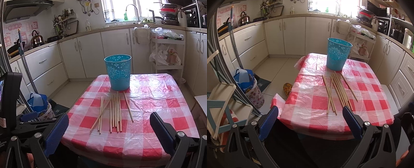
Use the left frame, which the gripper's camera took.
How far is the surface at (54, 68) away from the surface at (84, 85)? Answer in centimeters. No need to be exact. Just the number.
55
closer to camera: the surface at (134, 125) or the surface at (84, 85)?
surface at (134, 125)
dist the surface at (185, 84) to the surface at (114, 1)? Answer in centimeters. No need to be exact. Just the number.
180
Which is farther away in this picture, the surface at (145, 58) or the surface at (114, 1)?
surface at (114, 1)
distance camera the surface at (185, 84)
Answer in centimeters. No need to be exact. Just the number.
97
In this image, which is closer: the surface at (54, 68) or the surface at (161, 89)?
surface at (161, 89)
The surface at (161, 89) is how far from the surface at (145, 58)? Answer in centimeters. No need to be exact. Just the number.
83
